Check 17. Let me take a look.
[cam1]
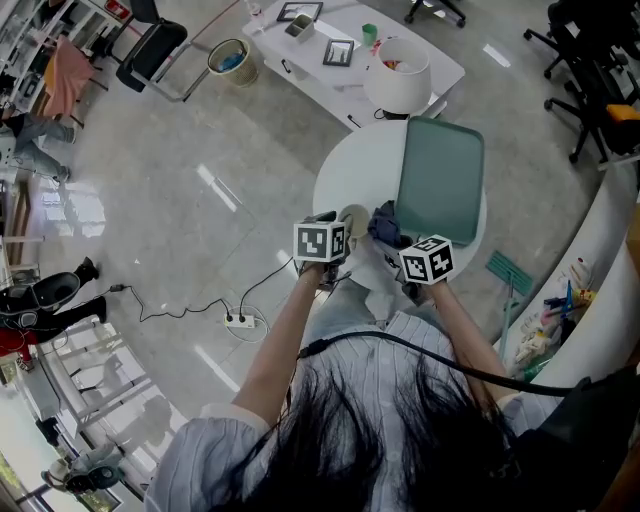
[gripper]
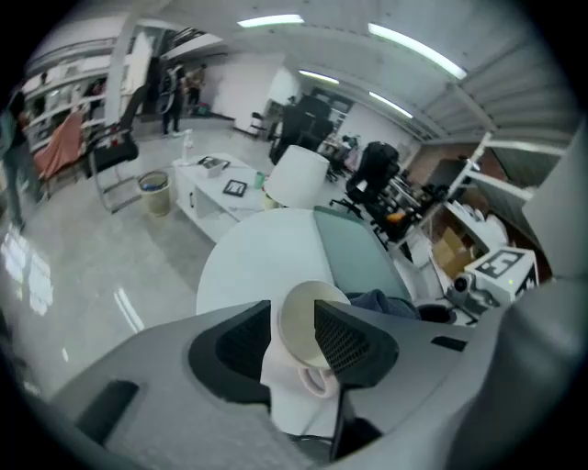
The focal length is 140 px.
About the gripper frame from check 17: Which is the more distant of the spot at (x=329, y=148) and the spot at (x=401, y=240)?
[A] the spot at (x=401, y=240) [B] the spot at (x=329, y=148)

B

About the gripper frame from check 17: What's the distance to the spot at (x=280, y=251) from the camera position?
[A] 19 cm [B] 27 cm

B

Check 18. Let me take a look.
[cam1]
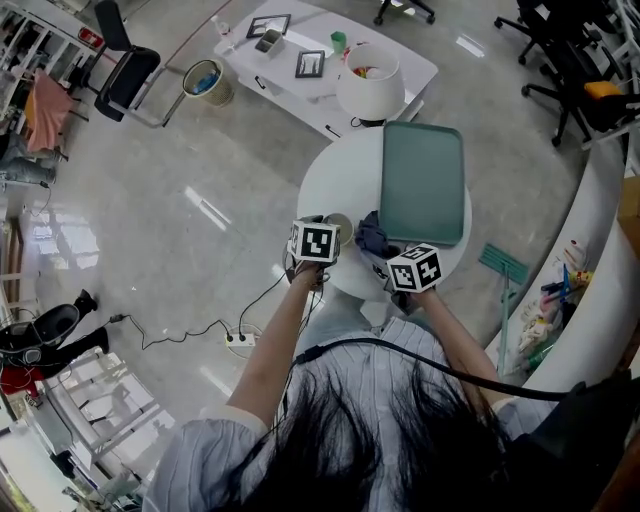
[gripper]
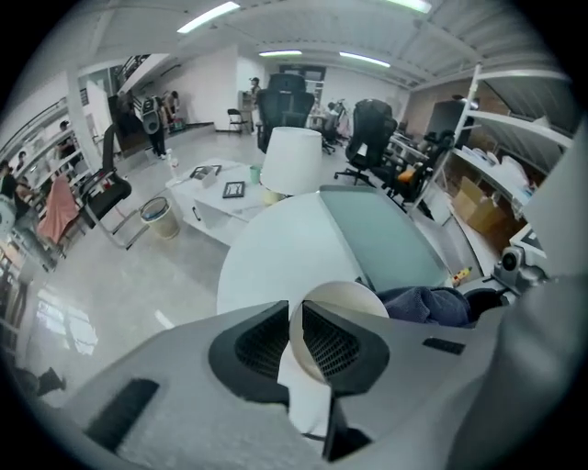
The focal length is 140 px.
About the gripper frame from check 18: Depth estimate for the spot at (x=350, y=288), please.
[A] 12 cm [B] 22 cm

A

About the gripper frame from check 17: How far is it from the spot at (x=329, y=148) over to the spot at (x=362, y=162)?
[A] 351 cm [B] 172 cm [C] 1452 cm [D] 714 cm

B

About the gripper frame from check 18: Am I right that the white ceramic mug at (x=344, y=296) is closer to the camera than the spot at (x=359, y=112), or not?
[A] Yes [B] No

A

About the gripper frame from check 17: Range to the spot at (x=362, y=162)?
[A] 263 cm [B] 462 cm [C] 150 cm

C

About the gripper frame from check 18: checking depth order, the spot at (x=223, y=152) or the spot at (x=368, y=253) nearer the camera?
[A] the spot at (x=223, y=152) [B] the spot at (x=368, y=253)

B

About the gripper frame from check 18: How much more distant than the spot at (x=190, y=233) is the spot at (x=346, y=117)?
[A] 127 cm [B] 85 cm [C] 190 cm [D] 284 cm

A

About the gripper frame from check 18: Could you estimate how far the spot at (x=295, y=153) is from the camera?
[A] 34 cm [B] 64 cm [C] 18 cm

A

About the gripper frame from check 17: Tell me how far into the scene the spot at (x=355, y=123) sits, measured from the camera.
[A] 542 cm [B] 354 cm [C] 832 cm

B

